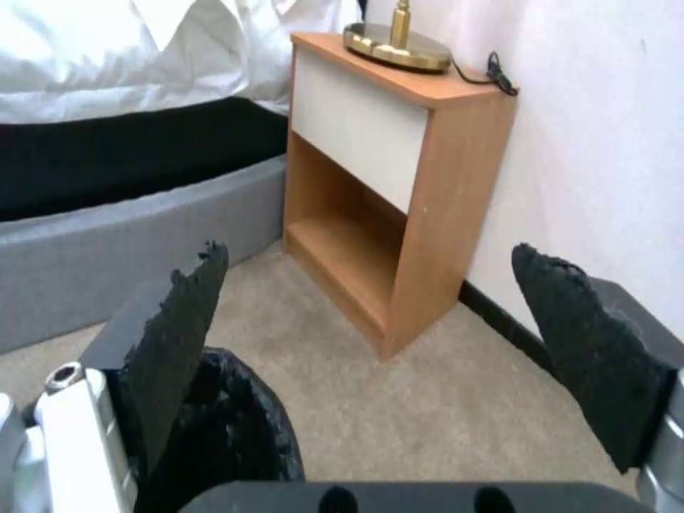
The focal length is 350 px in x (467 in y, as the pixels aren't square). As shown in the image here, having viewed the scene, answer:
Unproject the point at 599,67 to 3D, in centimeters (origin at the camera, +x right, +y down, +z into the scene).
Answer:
(48.3, -26.8, 64.1)

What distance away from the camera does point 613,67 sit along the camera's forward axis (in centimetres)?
62.6

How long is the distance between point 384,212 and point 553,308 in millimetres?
981

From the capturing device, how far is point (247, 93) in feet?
2.489

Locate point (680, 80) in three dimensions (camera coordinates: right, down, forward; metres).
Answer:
(0.560, -0.219, 0.568)

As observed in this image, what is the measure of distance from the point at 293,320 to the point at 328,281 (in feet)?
0.389

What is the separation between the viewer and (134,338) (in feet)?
0.255

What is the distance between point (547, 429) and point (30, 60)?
103.4 centimetres

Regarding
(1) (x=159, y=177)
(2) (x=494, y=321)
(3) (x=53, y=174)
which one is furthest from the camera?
(2) (x=494, y=321)

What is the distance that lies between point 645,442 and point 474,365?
0.783m

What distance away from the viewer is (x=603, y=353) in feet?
0.281

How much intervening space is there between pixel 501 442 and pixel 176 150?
798 mm

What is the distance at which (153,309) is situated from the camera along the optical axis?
8.5 cm

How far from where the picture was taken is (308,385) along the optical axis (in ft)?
2.293

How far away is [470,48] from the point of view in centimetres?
80.8

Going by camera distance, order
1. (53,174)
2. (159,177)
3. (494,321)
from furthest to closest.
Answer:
(494,321), (159,177), (53,174)

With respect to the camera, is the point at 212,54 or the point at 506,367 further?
the point at 506,367

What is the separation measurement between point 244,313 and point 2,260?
1.375 feet

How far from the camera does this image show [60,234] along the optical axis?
1.994 feet

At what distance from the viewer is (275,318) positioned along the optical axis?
2.641 feet

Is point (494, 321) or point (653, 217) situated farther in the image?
point (494, 321)

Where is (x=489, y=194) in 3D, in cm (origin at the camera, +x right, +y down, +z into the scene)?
(35.0, -11.2, 81.8)
